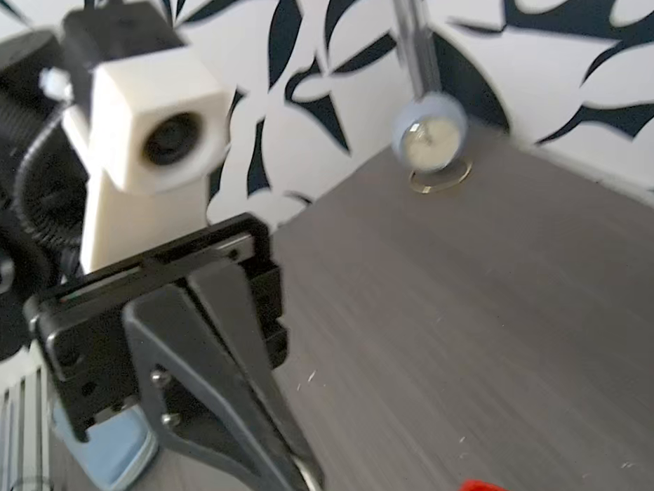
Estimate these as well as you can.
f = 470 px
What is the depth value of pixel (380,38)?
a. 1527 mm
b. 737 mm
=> b.
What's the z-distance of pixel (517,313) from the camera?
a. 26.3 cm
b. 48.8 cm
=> b.
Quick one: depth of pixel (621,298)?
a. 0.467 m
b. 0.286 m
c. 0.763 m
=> a.
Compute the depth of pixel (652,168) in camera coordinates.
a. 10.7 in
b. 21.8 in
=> b.
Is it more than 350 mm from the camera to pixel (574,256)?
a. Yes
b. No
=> a.
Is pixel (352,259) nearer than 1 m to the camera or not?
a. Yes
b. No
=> a.
